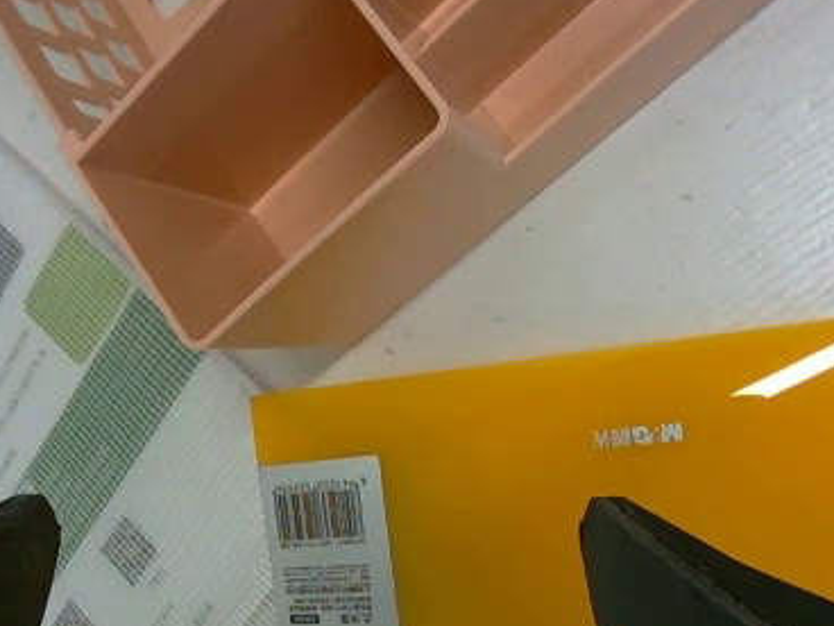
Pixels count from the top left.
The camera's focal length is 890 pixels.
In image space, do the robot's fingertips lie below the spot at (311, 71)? Yes.
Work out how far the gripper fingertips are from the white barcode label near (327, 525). About 13.0 cm.
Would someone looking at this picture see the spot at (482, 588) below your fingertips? Yes.
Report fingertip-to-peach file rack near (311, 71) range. Something like 15.2 cm.
